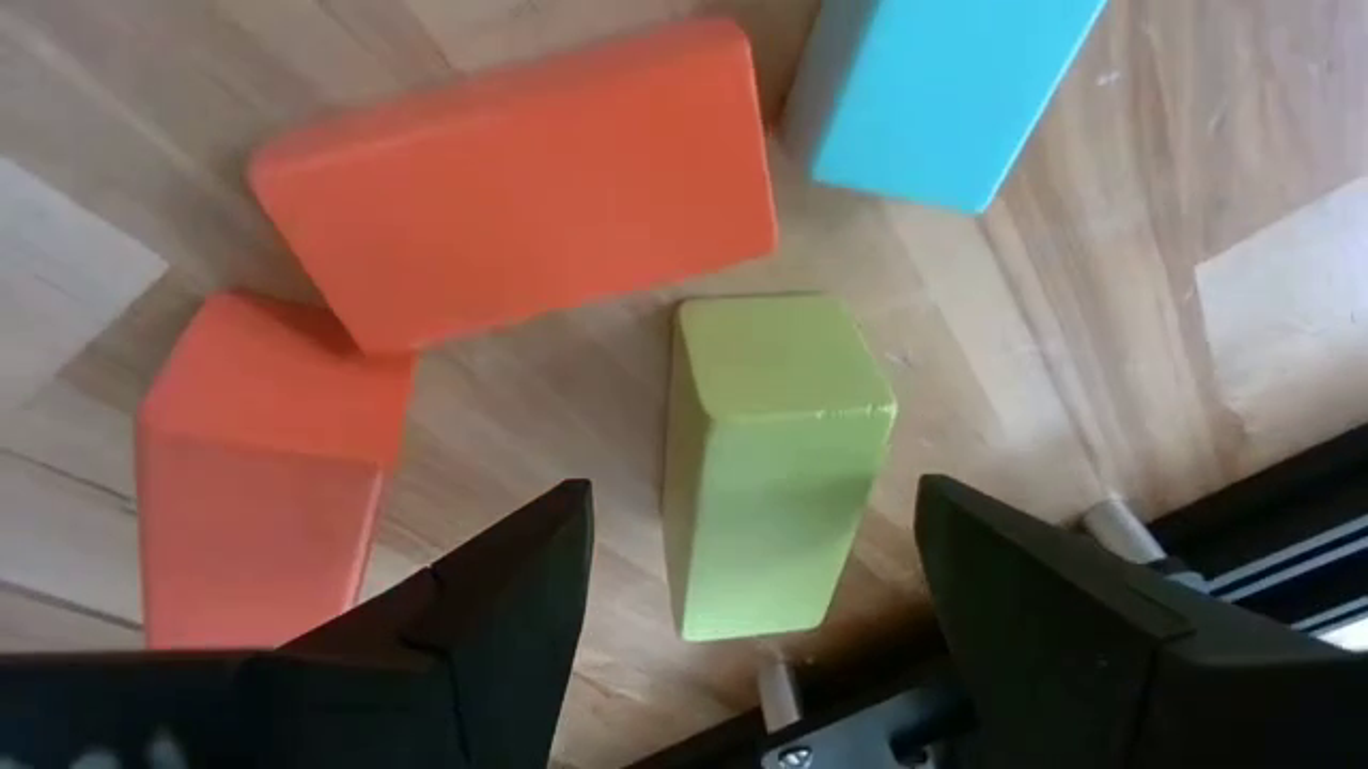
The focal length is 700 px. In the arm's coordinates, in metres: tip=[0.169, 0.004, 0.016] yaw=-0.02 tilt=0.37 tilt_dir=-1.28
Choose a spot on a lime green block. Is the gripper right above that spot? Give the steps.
Lime green block: at (781, 396)
Spot straight below the gripper: (765, 503)
Offset right in the picture ≈ 0.002 m
Offset up in the picture ≈ 0.018 m
Picture right, in the arm's axes = (cos(yaw), sin(yaw)) = (cos(-0.02), sin(-0.02)) = (1.000, -0.020)
Picture up, in the arm's axes = (-sin(yaw), cos(yaw)) = (0.020, 1.000)
Move = offset right * picture right + offset up * picture up = 0.002 * (1.000, -0.020) + 0.018 * (0.020, 1.000) = (0.002, 0.018) m
Goal = tip + move = (0.169, 0.004) + (0.002, 0.018) = (0.171, 0.022) m
Distance to move = sqrt(0.002^2 + 0.018^2) = 0.018 m
Lined up (within 0.02 m)? 0.018 < 0.02, so yes
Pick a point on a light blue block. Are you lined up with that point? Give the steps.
Light blue block: at (928, 73)
Spot straight below the gripper: (765, 503)
Offset right in the picture ≈ 0.020 m
Offset up in the picture ≈ 0.059 m
Picture right, in the arm's axes = (cos(yaw), sin(yaw)) = (cos(-0.02), sin(-0.02)) = (1.000, -0.020)
Picture up, in the arm's axes = (-sin(yaw), cos(yaw)) = (0.020, 1.000)
Move = offset right * picture right + offset up * picture up = 0.020 * (1.000, -0.020) + 0.059 * (0.020, 1.000) = (0.021, 0.059) m
Goal = tip + move = (0.169, 0.004) + (0.021, 0.059) = (0.190, 0.063) m
Distance to move = sqrt(0.021^2 + 0.059^2) = 0.063 m
Lined up (within 0.02 m)? 0.063 >= 0.02, so no
